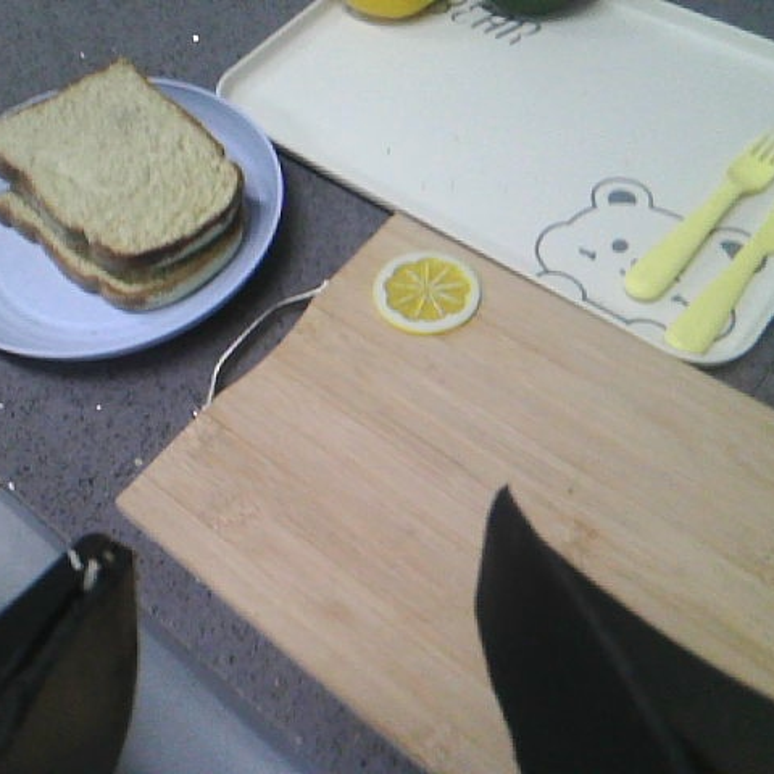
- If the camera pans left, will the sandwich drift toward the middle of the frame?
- Yes.
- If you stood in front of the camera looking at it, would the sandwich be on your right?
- Yes.
